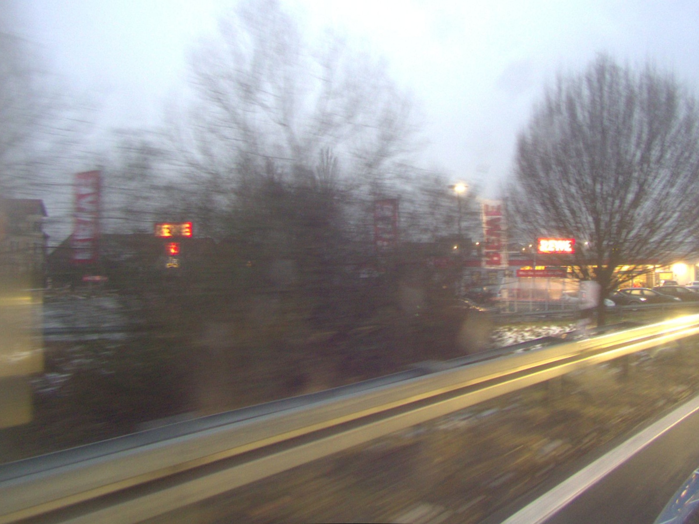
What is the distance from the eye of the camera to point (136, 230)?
4.69 metres

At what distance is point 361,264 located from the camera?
227 inches

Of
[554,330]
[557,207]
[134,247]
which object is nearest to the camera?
[134,247]

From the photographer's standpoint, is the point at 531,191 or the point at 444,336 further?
the point at 444,336

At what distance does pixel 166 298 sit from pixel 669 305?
35.2 m

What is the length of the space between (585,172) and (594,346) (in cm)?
530

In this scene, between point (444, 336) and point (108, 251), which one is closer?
point (108, 251)

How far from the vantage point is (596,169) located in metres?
10.2

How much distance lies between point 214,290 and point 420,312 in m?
2.84

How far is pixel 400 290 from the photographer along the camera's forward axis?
574 cm

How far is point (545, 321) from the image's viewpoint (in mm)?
26076

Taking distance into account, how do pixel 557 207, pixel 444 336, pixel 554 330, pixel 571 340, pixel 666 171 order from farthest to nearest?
1. pixel 554 330
2. pixel 571 340
3. pixel 444 336
4. pixel 557 207
5. pixel 666 171

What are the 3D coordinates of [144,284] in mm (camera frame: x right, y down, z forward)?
(-2037, 211, 4378)

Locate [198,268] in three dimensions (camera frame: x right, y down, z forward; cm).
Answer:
(-145, 6, 420)

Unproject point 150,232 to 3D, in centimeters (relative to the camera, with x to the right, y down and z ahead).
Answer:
(-195, -27, 432)

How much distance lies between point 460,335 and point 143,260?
41.9 feet

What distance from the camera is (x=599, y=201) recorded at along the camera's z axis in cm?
1245

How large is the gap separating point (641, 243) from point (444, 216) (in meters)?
9.86

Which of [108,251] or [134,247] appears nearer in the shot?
[134,247]

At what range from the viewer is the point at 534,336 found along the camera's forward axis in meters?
20.7

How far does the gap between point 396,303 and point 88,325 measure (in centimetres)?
450

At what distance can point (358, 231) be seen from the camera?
257 inches

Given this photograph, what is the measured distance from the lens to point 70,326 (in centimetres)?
621
